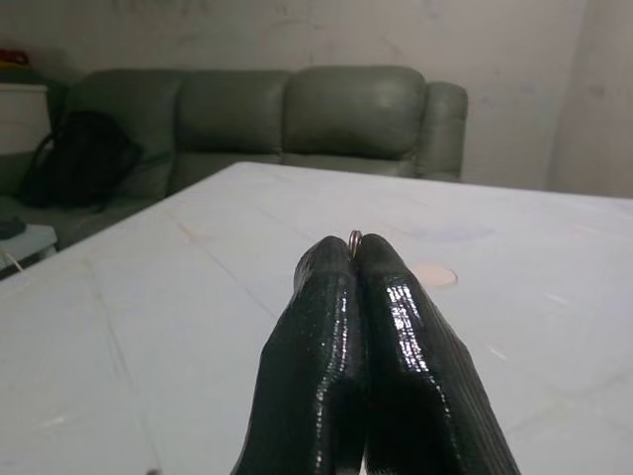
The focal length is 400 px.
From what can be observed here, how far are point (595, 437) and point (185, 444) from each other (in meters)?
0.216

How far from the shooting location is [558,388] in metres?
0.247

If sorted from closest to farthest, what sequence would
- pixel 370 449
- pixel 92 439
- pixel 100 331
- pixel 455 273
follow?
pixel 370 449 < pixel 92 439 < pixel 100 331 < pixel 455 273

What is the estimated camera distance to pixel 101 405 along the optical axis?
22.9cm

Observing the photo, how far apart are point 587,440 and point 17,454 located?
0.291 m

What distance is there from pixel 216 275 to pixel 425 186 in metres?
0.567

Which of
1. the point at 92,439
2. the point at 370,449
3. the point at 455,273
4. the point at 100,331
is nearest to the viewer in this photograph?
the point at 370,449

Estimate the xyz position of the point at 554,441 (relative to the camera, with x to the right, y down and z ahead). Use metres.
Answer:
(0.127, 0.109, 0.211)

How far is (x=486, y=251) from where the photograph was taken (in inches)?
17.40

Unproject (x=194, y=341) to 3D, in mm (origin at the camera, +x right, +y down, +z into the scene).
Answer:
(-85, 76, 284)

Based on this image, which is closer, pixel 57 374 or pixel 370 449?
pixel 370 449

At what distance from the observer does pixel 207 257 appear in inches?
16.22

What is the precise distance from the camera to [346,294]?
69mm

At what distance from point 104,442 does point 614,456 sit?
259 millimetres

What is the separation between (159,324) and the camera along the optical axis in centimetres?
30.3

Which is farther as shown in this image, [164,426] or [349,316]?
[164,426]

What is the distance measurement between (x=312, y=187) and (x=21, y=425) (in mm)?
619

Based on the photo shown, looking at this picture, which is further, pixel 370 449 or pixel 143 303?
pixel 143 303

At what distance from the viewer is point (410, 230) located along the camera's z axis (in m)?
0.501

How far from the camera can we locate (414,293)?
70 mm

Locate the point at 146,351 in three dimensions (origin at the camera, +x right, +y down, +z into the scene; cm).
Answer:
(-11.4, 8.0, 27.3)

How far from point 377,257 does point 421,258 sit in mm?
351

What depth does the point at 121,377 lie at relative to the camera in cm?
25.0
